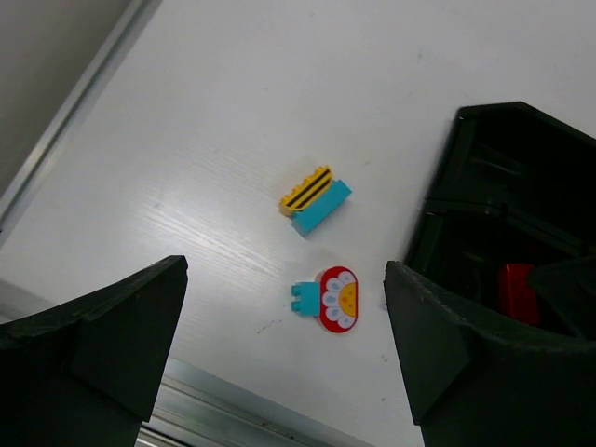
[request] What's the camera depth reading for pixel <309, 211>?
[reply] 36.2cm or so.
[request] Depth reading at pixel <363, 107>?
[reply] Looks like 42.6cm.
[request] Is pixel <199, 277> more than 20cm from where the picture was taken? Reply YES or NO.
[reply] YES
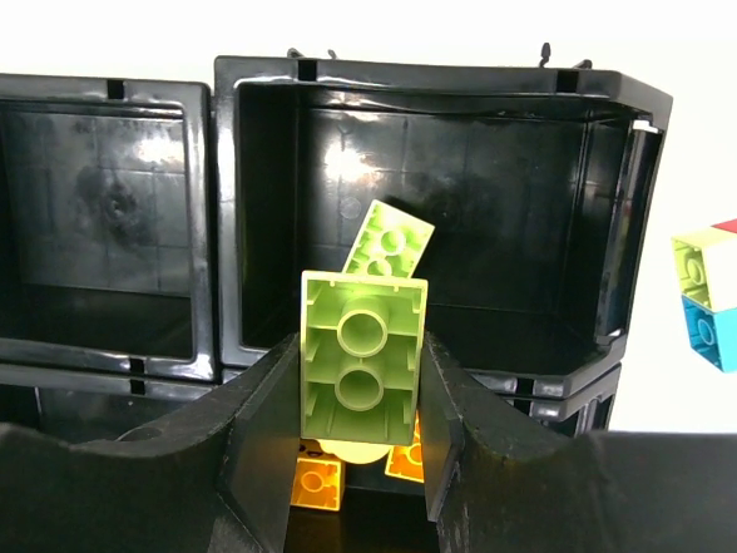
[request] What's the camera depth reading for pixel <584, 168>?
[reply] 23.7cm or so.
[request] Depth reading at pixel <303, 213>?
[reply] Looks like 26.3cm.
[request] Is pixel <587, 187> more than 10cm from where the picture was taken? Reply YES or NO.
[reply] YES
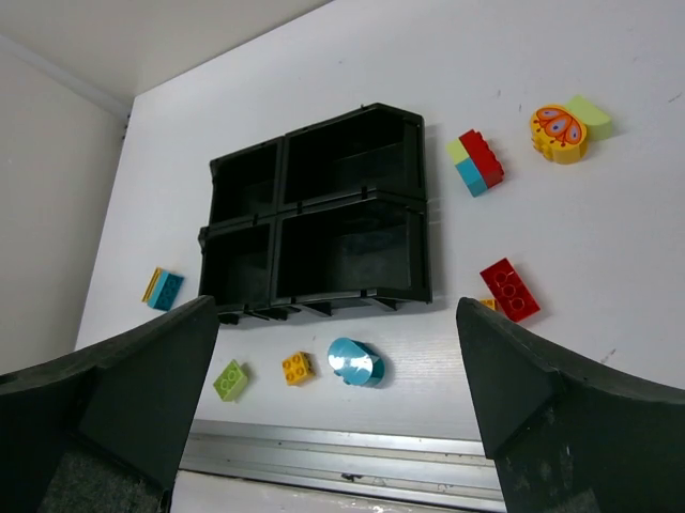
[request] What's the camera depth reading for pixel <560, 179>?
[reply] 44.9cm or so.
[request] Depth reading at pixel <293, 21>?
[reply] Looks like 76.3cm.
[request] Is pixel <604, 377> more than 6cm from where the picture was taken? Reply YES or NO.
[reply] YES
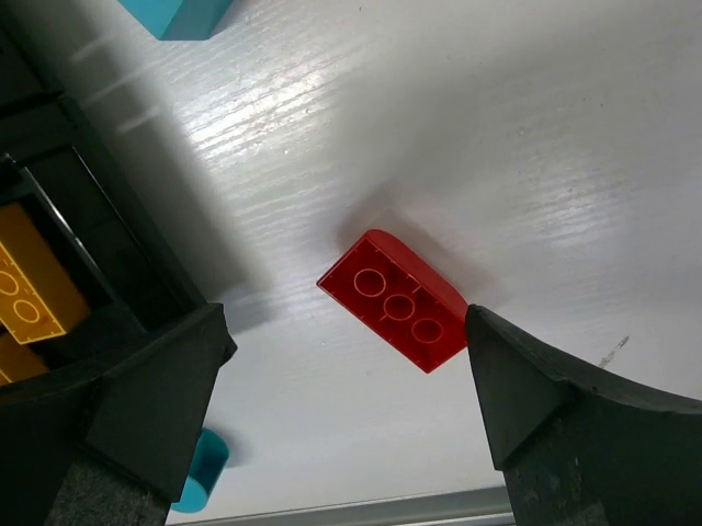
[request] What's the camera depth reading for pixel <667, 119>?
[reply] 14.8cm or so.
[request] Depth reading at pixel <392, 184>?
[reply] Looks like 17.4cm.
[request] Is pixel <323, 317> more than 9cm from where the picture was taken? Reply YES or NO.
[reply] YES
